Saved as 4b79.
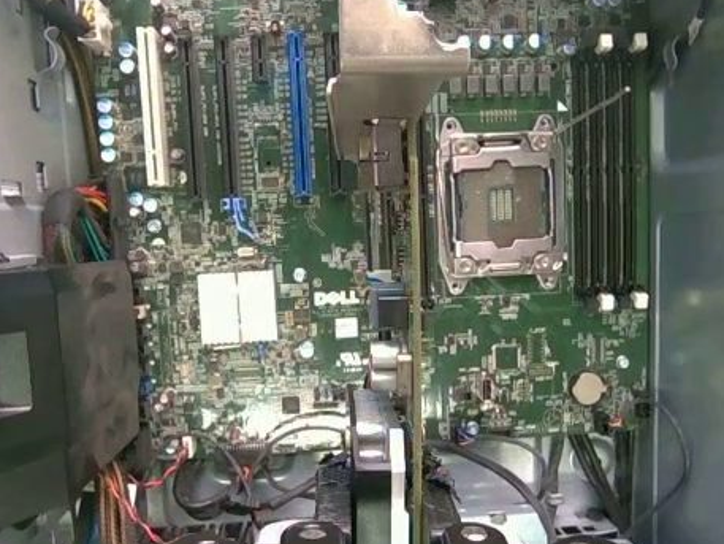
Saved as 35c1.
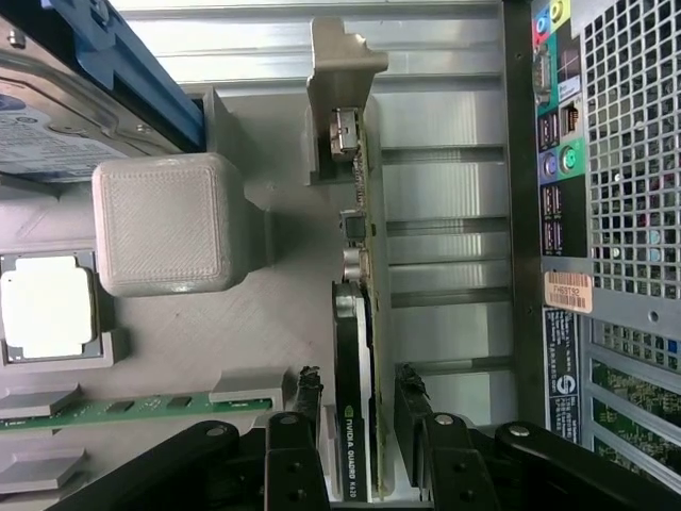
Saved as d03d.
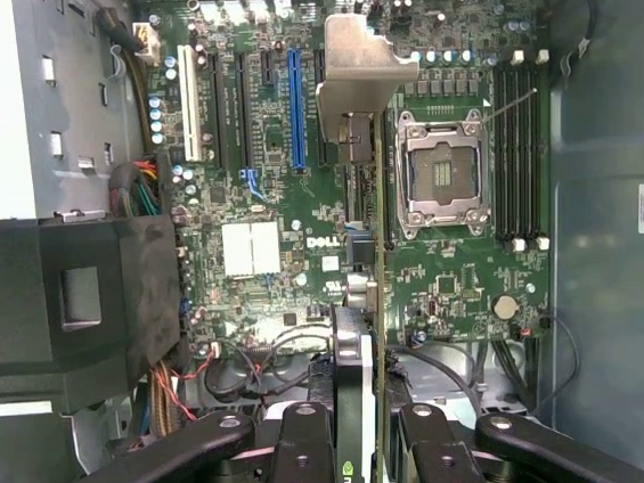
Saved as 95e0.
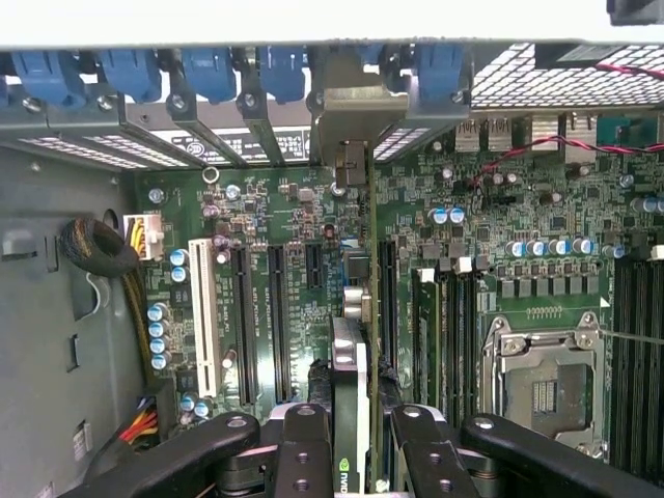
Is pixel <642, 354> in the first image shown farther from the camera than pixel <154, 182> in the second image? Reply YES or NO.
YES
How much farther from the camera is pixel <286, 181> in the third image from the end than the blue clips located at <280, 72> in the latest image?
119mm
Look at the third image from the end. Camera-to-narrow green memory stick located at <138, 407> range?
209mm
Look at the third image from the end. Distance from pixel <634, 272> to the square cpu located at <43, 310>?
262mm
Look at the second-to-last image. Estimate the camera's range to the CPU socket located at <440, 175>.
361mm
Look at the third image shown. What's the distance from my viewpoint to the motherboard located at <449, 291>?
374mm
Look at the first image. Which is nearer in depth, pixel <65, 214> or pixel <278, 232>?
pixel <65, 214>
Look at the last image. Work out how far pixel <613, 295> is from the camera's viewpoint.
244mm
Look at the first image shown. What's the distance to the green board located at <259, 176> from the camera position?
362mm
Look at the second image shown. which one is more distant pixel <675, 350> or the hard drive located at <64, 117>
pixel <675, 350>
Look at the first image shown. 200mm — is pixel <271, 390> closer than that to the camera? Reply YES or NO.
NO
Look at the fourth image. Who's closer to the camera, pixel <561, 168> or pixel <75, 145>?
pixel <75, 145>
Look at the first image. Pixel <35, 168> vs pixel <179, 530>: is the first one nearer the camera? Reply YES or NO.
YES
